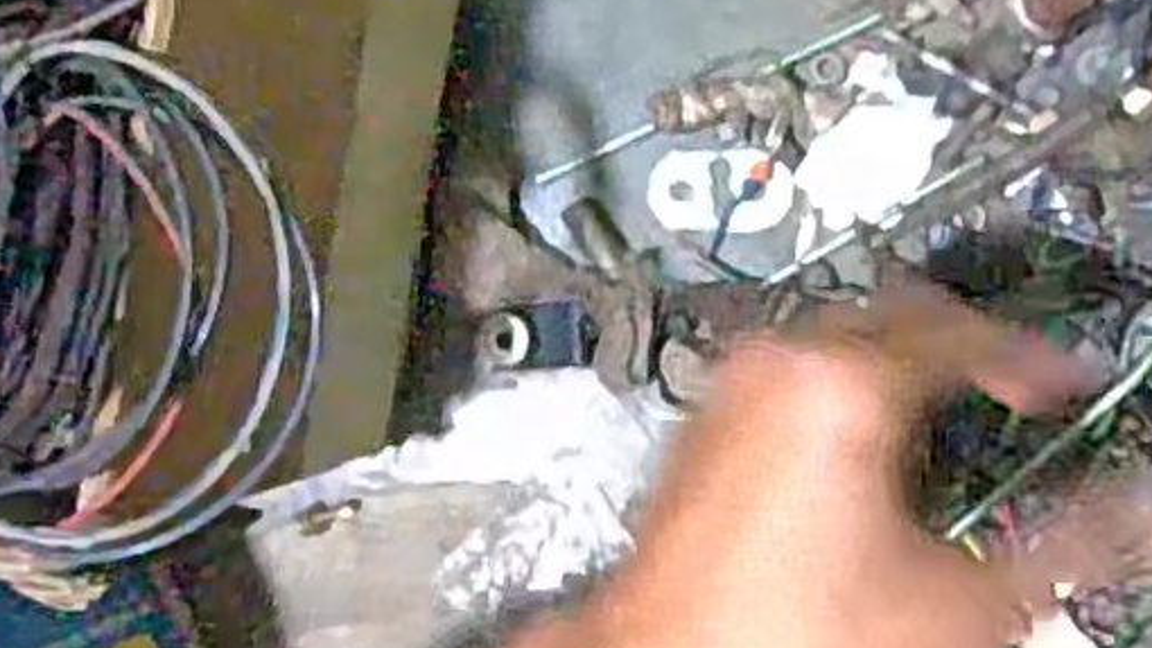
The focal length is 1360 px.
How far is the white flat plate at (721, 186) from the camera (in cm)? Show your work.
Edges: (645, 191), (795, 191)
Actual span ≈ 5.6 cm
Span in the image = 795 - 645 = 150 px
Distance = focal length · actual span / span in the image = 1360 · 5.6 / 150 = 50.8 cm
